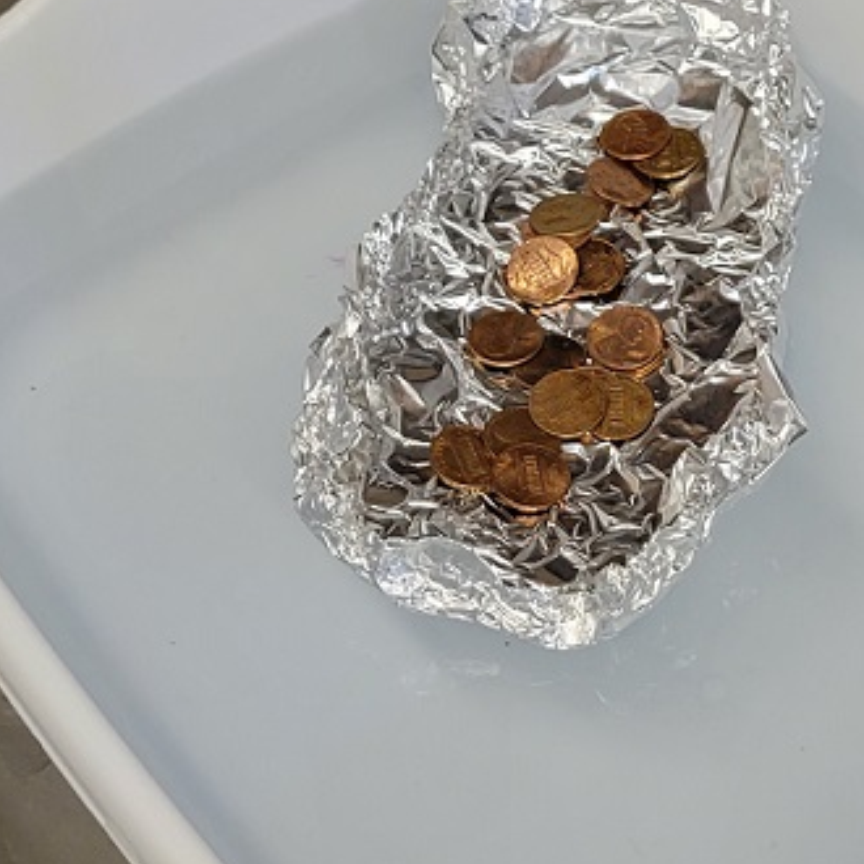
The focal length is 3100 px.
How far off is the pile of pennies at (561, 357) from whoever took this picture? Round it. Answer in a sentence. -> Relative to the camera, the pile of pennies at (561, 357) sits at a depth of 66 centimeters.
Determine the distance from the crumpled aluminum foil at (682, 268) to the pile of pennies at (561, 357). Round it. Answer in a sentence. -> The segment joining the crumpled aluminum foil at (682, 268) and the pile of pennies at (561, 357) has a length of 3 centimeters.
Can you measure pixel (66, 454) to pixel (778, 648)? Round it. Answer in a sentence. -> Taking depth into account, pixel (66, 454) and pixel (778, 648) are 16 centimeters apart.
